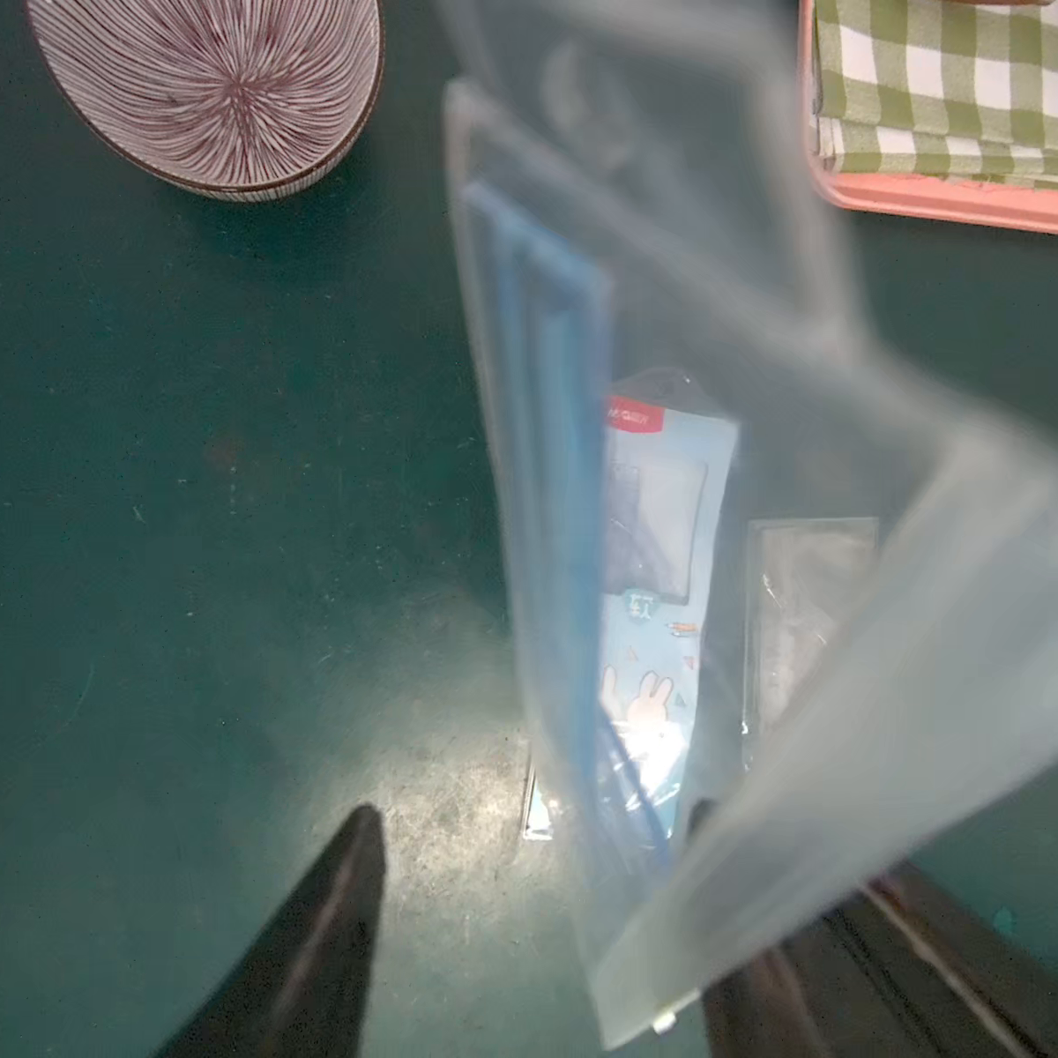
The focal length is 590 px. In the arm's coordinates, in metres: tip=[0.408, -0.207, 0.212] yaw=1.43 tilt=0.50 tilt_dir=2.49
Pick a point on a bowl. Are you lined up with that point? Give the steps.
Bowl: at (206, 82)
Going straight down, the gripper lands at: (425, 605)
Gap right in the image ≈ -0.083 m
Gap up in the image ≈ 0.199 m
Image right, in the arm's axes = (cos(yaw), sin(yaw)) = (cos(1.43), sin(1.43)) = (0.140, 0.990)
Image up, in the arm's axes = (-sin(yaw), cos(yaw)) = (-0.990, 0.140)
Move = gap right * image right + gap up * image up = -0.083 * (0.140, 0.990) + 0.199 * (-0.990, 0.140) = (-0.209, -0.054) m
Target = tip + move = (0.408, -0.207) + (-0.209, -0.054) = (0.199, -0.261) m
Distance to move = sqrt((-0.209)^2 + (-0.054)^2) = 0.216 m
Lined up (within 0.02 m)? 0.216 >= 0.02, so no
